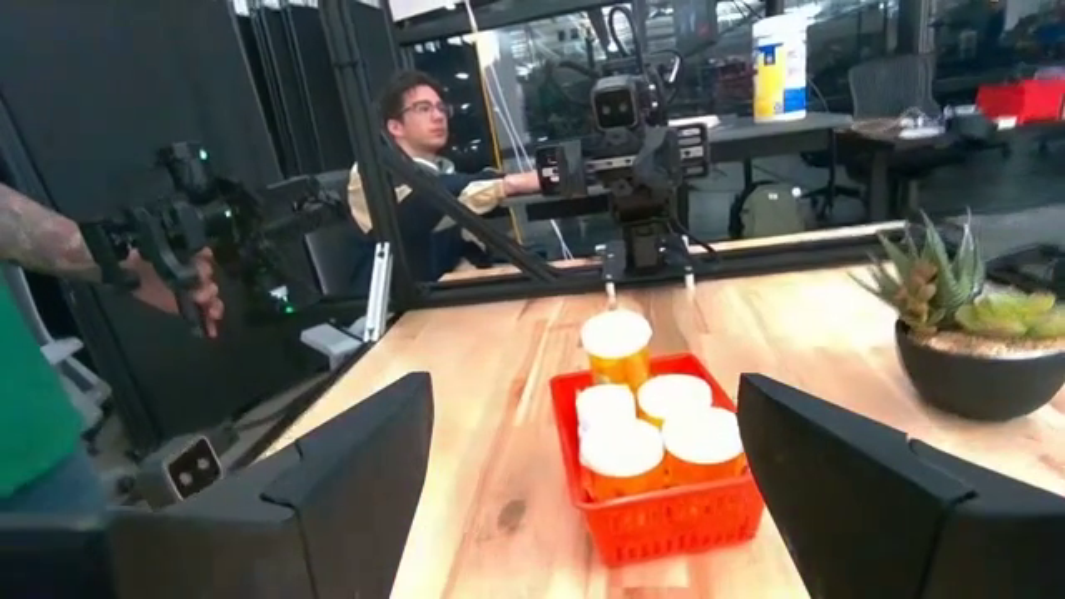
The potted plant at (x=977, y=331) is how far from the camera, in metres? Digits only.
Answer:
0.364
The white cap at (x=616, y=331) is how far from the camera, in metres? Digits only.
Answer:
0.358
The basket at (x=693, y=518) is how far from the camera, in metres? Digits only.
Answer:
0.290
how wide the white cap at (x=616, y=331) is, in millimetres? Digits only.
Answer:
46
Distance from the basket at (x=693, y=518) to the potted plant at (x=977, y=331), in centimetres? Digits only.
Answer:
24.7
